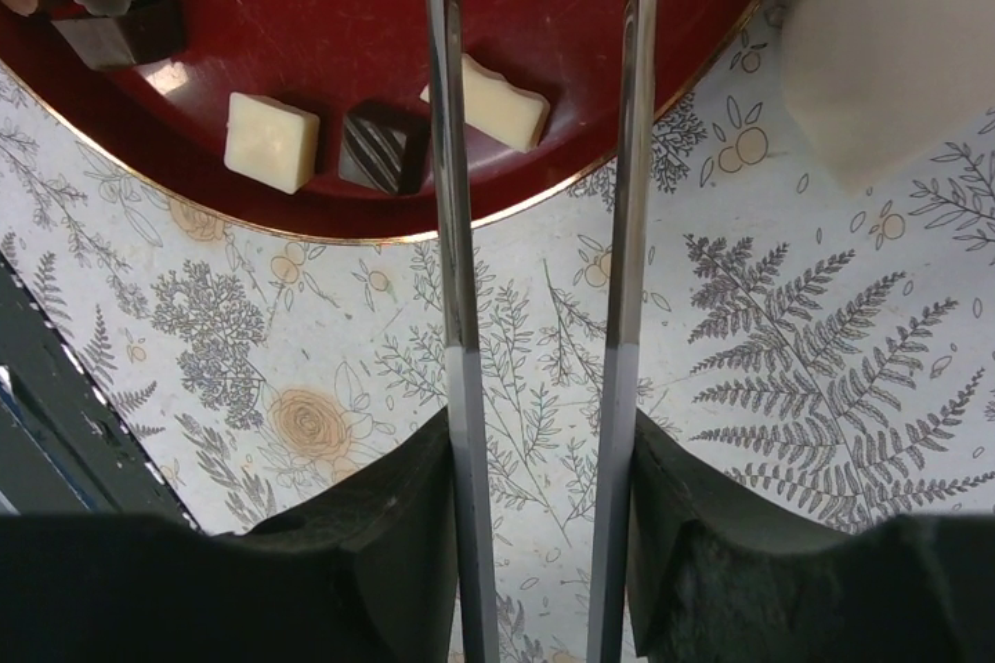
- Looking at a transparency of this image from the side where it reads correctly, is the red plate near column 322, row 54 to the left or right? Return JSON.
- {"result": "left"}
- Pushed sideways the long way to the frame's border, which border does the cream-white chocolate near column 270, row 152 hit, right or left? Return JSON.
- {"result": "right"}
